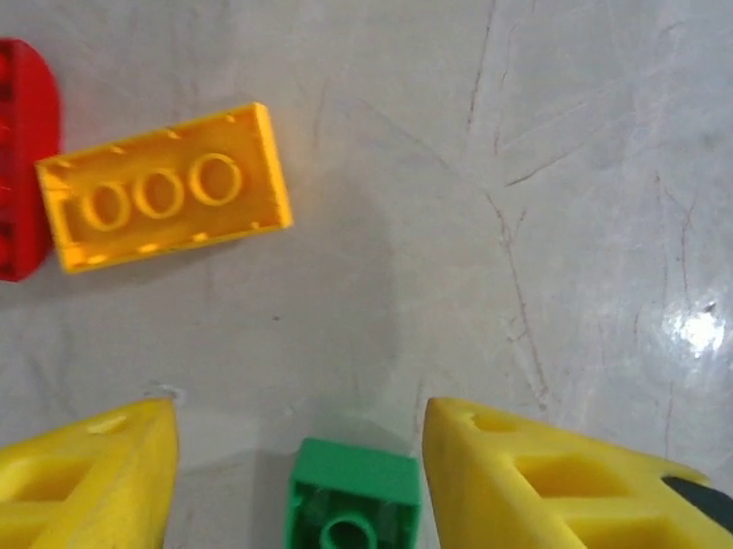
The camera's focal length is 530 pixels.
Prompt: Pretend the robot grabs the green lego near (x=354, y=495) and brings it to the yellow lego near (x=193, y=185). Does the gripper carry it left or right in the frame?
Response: left

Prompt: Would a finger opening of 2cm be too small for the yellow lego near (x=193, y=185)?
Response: yes

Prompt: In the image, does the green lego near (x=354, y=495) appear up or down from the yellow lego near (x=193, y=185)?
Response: down

